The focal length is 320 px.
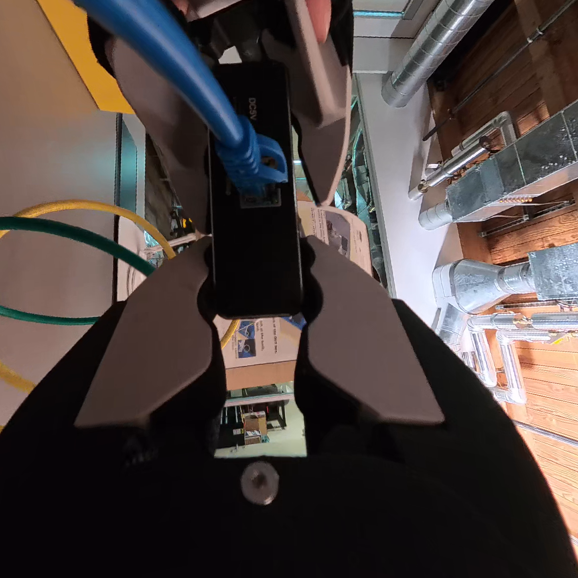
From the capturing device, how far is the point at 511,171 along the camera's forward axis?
2.136 metres

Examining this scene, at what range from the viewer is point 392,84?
3126 mm

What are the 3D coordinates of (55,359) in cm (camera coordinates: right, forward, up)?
(-22.0, 29.6, -6.4)

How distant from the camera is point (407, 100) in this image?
3.216 m

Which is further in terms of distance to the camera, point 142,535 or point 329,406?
point 329,406

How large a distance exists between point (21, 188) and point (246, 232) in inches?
10.05

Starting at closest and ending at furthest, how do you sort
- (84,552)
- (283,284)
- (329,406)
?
(84,552), (329,406), (283,284)

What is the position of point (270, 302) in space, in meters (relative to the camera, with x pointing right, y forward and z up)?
(-0.006, 0.101, -0.003)

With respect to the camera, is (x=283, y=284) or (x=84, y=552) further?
(x=283, y=284)

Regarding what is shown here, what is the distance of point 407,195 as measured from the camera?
3209mm

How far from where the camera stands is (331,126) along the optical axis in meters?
0.114

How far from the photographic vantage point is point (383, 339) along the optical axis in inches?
3.32

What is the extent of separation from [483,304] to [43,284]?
9.831 feet

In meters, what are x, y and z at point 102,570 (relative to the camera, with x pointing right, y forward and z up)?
(-0.024, 0.044, -0.036)

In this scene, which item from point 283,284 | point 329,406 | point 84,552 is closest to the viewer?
point 84,552

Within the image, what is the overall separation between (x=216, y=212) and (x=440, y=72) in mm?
4350

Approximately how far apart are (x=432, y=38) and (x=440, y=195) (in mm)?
1379

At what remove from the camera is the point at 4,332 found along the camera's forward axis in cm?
22.4

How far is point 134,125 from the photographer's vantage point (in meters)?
0.578

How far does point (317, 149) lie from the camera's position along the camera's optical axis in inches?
4.56

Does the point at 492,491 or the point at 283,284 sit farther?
the point at 283,284

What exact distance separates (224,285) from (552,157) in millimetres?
2452

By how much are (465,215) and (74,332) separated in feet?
9.312
